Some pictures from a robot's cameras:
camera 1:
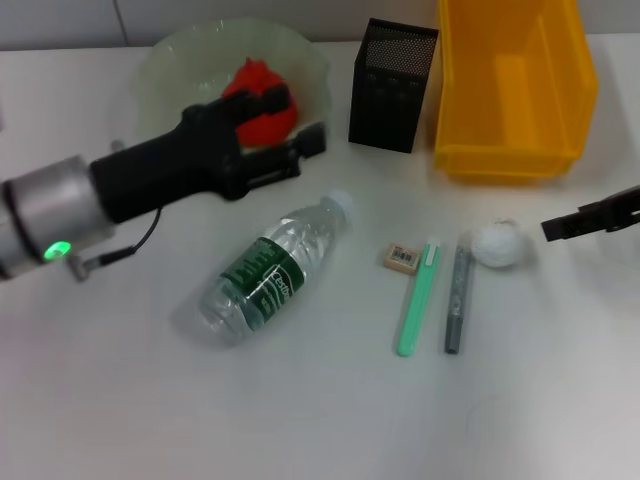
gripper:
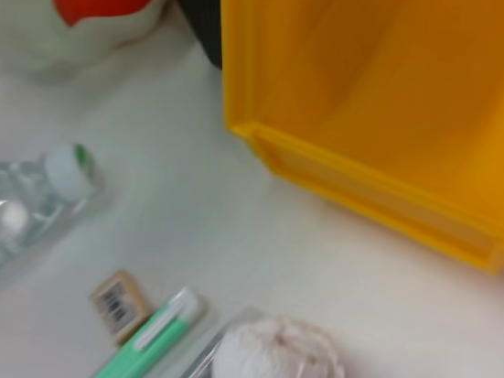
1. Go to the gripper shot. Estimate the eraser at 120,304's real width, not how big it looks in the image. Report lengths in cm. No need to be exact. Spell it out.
Two centimetres.
